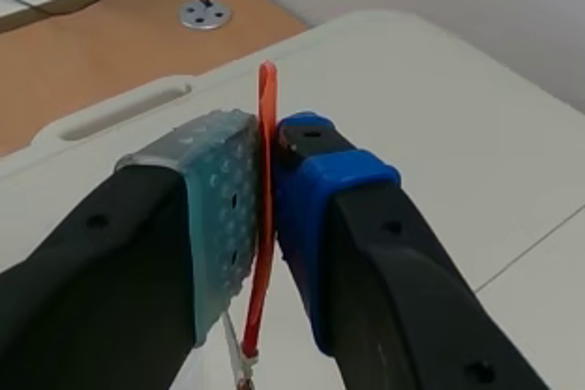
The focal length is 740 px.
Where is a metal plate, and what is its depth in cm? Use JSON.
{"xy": [199, 15], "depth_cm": 102.9}
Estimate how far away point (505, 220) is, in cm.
48.5
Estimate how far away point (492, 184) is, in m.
0.508
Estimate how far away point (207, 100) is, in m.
0.549
